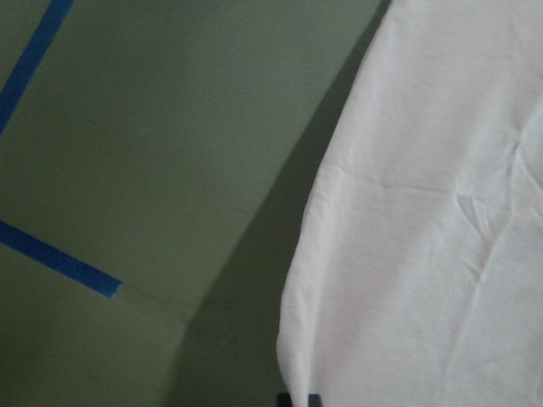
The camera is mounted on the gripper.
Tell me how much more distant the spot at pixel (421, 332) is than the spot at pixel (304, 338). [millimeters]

34 millimeters

